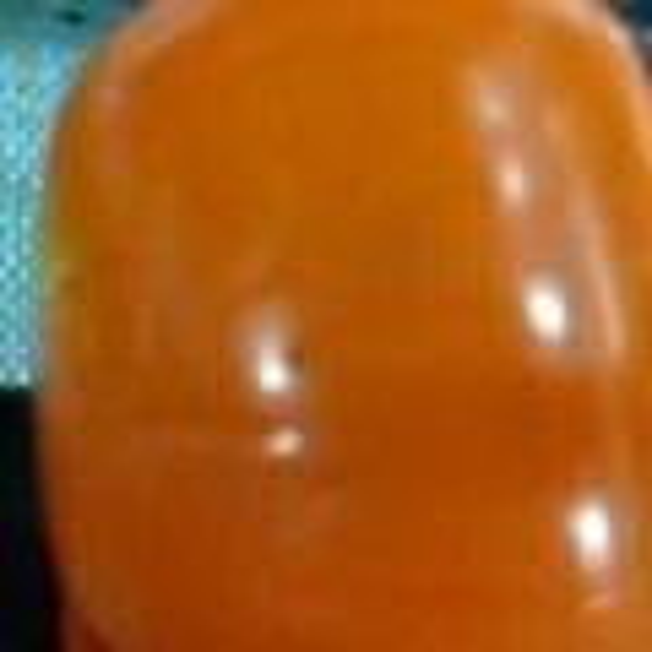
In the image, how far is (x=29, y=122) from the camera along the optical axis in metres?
0.109

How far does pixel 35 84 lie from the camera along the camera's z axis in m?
0.108

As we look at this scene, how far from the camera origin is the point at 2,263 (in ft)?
0.370
